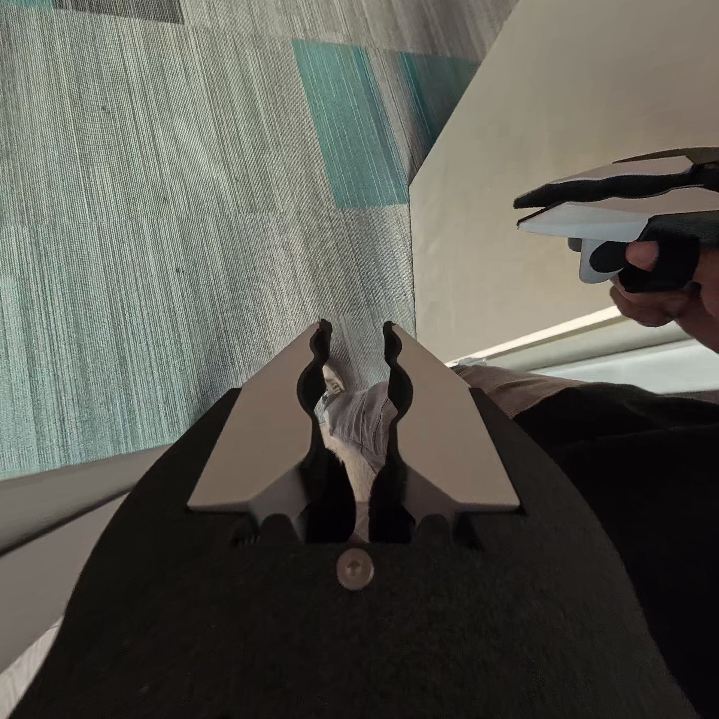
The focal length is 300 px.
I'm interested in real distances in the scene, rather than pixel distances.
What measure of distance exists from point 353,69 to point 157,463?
6.888 feet

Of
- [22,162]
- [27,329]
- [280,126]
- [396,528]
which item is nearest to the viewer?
[396,528]

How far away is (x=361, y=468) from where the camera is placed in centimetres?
88.2

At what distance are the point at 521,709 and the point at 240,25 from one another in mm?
2176

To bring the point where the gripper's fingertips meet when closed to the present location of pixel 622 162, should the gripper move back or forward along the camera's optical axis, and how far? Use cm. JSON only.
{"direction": "forward", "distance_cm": 5.4}

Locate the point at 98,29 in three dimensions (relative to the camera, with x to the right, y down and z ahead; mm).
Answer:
(-1049, -1327, 1212)

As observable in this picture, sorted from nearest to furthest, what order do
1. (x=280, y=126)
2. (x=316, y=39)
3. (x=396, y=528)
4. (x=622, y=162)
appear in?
(x=396, y=528)
(x=622, y=162)
(x=280, y=126)
(x=316, y=39)

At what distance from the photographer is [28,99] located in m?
1.092

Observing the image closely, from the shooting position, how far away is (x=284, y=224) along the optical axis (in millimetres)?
1273

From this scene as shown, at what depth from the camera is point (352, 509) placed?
307 mm

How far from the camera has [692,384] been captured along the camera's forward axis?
1.737 ft

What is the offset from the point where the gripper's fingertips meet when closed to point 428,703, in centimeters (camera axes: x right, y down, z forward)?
(0.9, 5.7, -11.5)

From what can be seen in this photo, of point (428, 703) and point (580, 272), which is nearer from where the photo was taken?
point (428, 703)

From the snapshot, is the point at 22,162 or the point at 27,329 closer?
the point at 27,329

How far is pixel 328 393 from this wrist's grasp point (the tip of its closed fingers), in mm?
997

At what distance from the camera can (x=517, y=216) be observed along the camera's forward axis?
0.794m

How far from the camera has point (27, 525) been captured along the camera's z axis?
0.934 ft

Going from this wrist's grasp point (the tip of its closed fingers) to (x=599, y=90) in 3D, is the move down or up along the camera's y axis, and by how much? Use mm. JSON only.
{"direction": "up", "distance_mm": 519}

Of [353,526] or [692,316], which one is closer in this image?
[692,316]

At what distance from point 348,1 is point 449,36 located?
2.018 feet

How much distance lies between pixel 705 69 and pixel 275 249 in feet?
3.833

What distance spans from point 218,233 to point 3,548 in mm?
1170

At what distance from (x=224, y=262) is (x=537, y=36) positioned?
113.8cm

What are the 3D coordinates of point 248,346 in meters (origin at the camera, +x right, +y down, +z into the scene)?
(-0.417, -0.050, 1.138)

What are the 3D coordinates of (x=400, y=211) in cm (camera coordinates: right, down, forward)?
(19.7, -71.3, 144.9)

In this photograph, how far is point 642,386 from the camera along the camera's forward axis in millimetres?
596

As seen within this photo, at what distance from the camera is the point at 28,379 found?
3.079 feet
